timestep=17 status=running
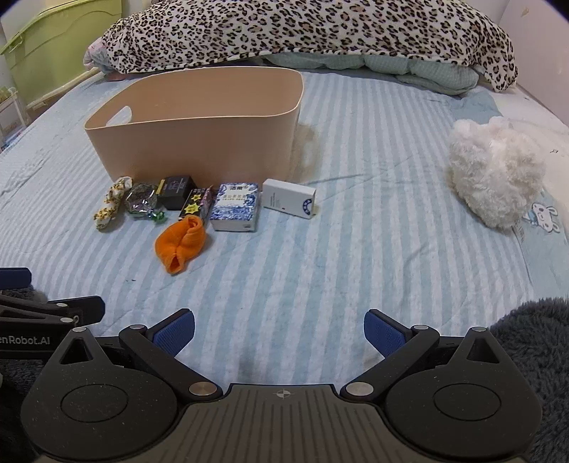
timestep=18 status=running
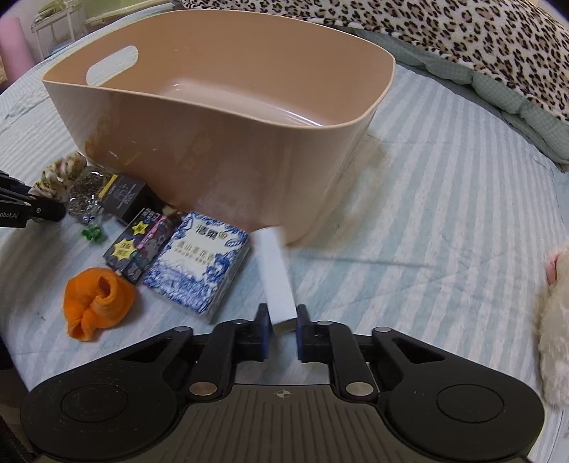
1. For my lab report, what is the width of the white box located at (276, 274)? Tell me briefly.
The width across the white box located at (276, 274) works out to 1.5 cm.
